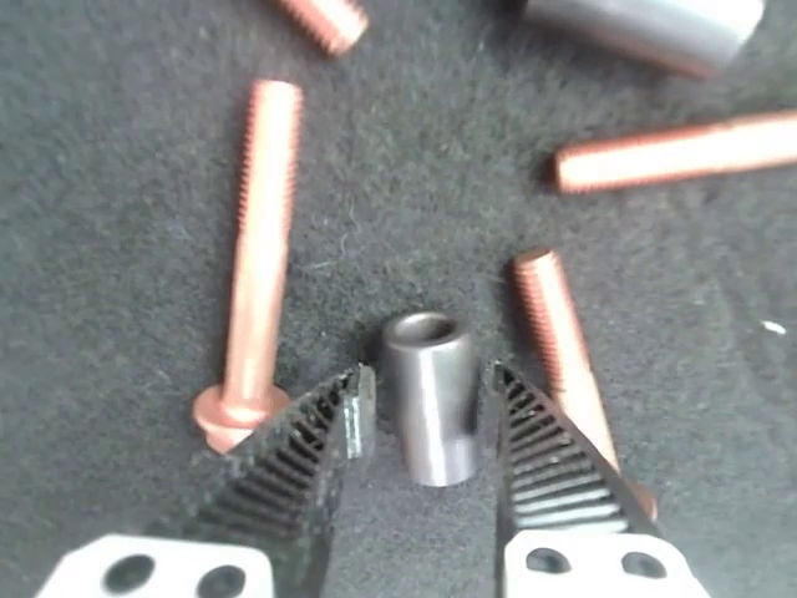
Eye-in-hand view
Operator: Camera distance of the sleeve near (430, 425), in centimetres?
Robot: 12.0 centimetres from the camera.
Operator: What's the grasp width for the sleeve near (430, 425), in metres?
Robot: Around 0.019 metres, I'd say.
